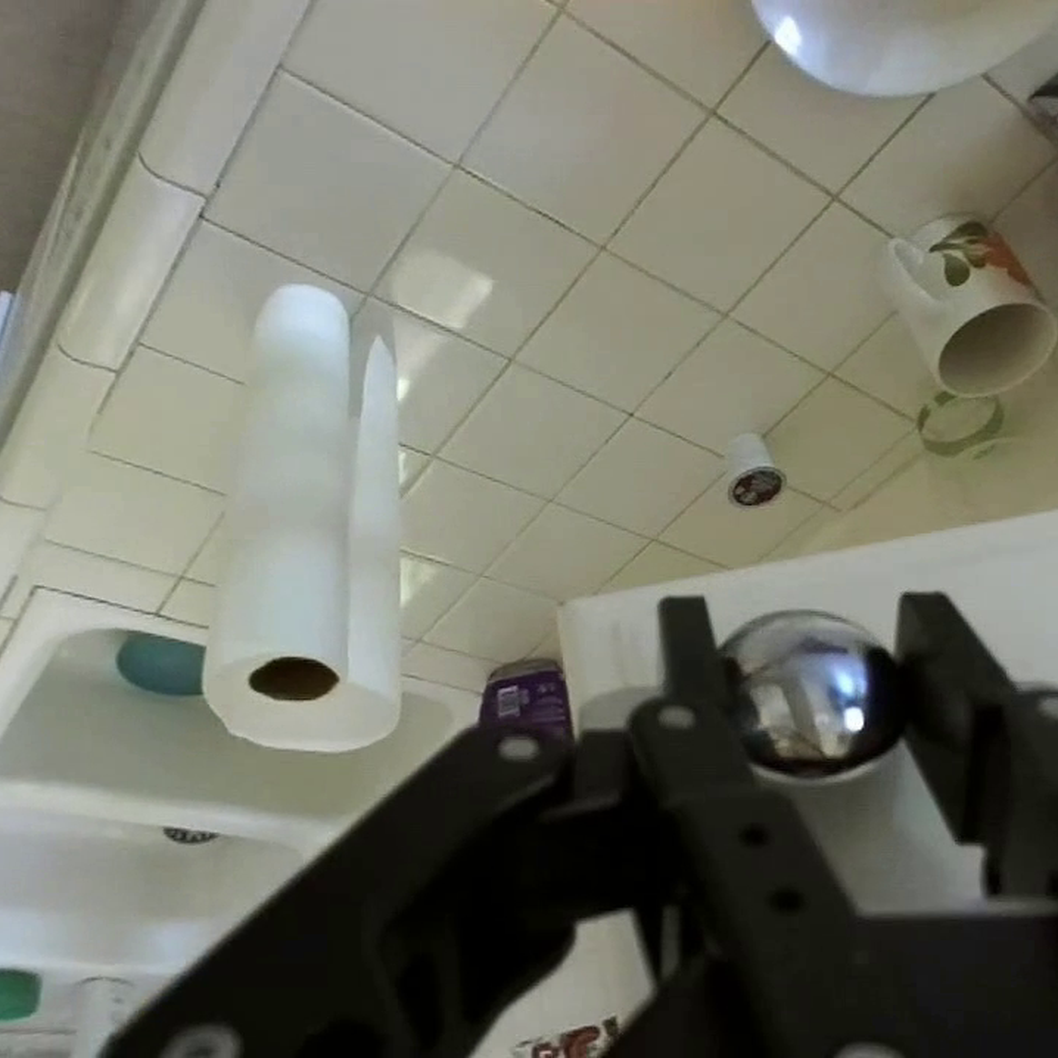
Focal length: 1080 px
Q1. Scanning the photo from the right edge inward, does the mug at (980, 319) show up later than the shiny round knob at (817, 716)?
A1. No.

Q2. Sweeping the gripper from the image's left edge toward its right edge, which object does it meet first, the shiny round knob at (817, 716) or the mug at (980, 319)?
A2. The shiny round knob.

